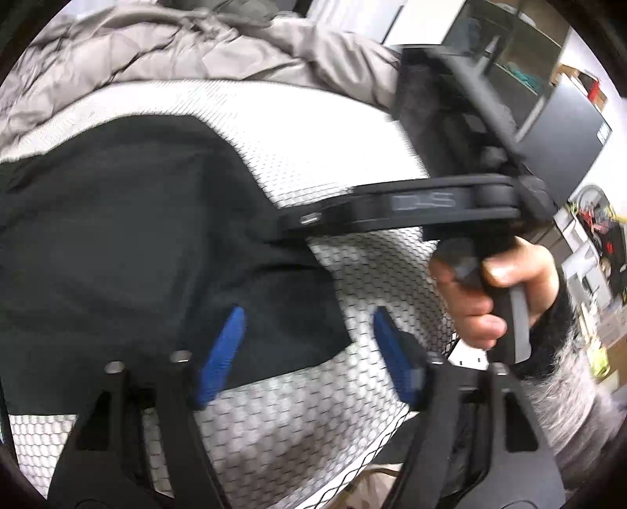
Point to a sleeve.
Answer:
(568, 396)

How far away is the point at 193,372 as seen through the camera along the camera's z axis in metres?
0.067

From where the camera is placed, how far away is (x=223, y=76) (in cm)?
50.4

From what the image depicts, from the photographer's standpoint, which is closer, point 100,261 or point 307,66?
point 100,261

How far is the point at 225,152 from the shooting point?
240mm

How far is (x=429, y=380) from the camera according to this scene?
0.214ft

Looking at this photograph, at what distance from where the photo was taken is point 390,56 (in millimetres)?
621

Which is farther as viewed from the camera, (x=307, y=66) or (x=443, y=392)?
(x=307, y=66)

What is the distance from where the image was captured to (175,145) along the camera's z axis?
0.229 metres

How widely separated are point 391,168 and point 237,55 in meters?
0.545

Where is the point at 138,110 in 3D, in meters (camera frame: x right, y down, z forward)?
(-0.328, -0.270, 0.326)

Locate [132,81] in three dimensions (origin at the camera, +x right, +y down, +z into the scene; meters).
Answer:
(-0.476, -0.459, 0.404)

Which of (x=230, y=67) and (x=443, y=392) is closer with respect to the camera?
(x=443, y=392)

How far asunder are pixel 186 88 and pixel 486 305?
65.3 cm

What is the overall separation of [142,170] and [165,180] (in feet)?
0.111

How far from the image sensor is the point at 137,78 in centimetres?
40.5

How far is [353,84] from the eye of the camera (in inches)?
25.71

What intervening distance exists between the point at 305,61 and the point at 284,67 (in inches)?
3.23
